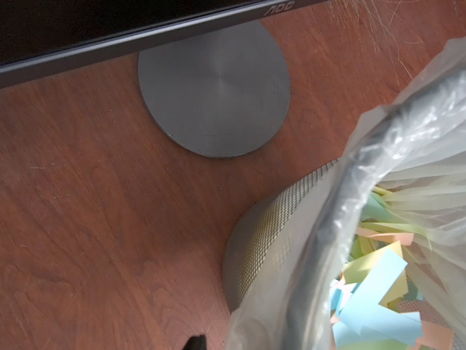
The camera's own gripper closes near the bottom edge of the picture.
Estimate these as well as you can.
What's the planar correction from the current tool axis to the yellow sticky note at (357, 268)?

8 centimetres right and 6 centimetres down

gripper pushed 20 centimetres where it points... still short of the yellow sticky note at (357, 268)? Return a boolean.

False

